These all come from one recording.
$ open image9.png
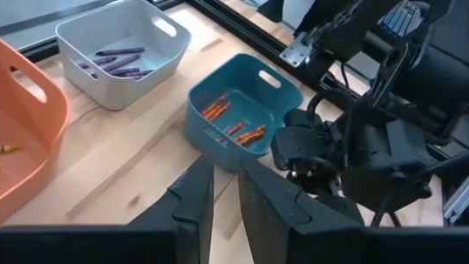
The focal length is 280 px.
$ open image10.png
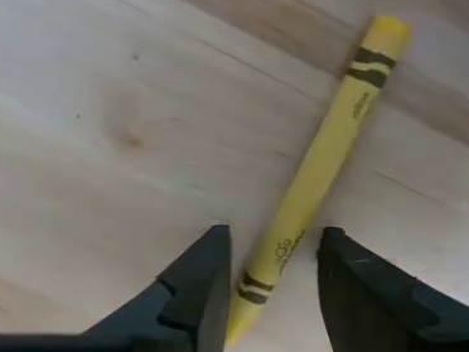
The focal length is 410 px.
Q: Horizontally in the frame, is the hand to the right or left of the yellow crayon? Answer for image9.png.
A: right
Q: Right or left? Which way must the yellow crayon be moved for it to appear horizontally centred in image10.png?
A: left
